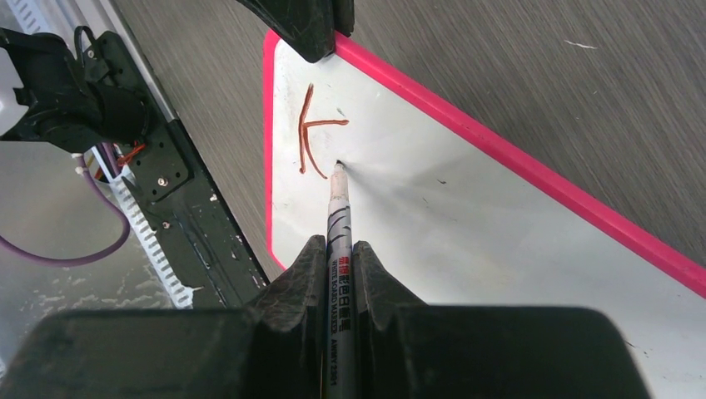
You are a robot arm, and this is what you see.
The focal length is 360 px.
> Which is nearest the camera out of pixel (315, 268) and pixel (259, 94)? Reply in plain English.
When pixel (315, 268) and pixel (259, 94) are compared by distance to the camera, the closer is pixel (315, 268).
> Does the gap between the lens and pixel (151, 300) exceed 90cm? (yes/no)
No.
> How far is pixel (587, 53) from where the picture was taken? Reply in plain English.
Relative to the camera, pixel (587, 53) sits at a depth of 30.1cm.
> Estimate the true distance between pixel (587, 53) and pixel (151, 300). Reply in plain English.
A straight line from pixel (587, 53) to pixel (151, 300) would be 53.5cm long.
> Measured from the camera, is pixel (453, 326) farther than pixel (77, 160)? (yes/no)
No.
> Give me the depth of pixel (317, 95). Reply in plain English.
The depth of pixel (317, 95) is 15.9cm.
